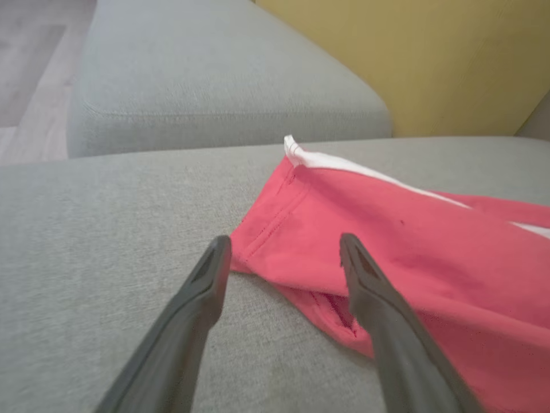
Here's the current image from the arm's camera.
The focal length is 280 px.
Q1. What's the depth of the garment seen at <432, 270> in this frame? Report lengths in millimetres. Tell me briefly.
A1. The depth at the garment seen at <432, 270> is 152 mm.

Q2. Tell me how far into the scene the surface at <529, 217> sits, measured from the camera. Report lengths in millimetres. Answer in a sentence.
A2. The camera is separated from the surface at <529, 217> by 181 mm.

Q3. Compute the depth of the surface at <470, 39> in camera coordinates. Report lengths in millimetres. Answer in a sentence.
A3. The surface at <470, 39> has a depth from the camera of 448 mm.

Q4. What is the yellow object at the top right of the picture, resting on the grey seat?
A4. Cushion

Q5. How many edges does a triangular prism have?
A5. Nine edges

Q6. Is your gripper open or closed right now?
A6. It is open.

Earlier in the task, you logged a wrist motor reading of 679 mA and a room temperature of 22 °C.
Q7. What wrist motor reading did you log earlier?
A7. The wrist motor reading was 679 mA.

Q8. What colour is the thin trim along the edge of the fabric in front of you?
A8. The trim is white.

